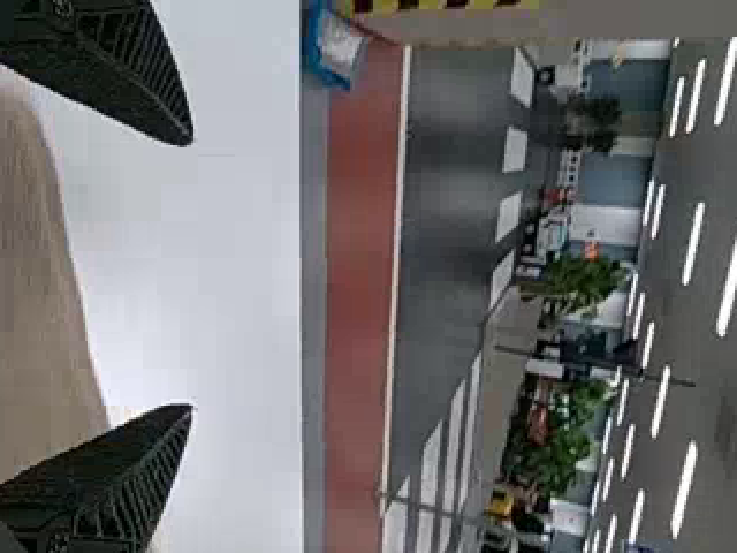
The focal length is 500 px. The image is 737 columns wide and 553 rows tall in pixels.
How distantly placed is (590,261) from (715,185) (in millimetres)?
2868

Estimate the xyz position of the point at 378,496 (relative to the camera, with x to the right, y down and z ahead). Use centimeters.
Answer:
(7.7, 155.6, 352.2)

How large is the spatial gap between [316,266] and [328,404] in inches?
30.77

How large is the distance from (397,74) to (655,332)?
27.905 ft

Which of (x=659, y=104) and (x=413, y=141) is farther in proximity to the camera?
(x=659, y=104)

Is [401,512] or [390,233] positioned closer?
[390,233]

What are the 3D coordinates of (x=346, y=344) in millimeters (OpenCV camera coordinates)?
(-117, 377, 2781)

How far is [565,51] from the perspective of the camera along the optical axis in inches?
300.19

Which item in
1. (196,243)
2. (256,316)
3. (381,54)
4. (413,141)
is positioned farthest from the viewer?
(413,141)

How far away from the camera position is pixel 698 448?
5.63 meters

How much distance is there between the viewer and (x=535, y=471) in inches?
400.33

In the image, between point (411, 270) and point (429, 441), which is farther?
point (429, 441)

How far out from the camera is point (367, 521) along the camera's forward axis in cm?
343.4

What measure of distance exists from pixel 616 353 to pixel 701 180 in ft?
11.57

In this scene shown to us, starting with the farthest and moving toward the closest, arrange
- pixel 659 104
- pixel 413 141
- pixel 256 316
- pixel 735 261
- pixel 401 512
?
pixel 659 104
pixel 735 261
pixel 401 512
pixel 413 141
pixel 256 316

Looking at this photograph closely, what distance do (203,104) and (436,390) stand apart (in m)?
4.59

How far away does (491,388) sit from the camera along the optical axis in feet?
24.64

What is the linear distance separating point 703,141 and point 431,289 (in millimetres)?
6406

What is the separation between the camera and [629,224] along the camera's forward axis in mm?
12904

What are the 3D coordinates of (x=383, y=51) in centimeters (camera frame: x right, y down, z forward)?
(8.4, -122.1, 269.5)

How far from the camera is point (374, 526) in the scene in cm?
357.8

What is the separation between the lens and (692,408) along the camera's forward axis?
20.102ft

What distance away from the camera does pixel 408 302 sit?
11.886 ft
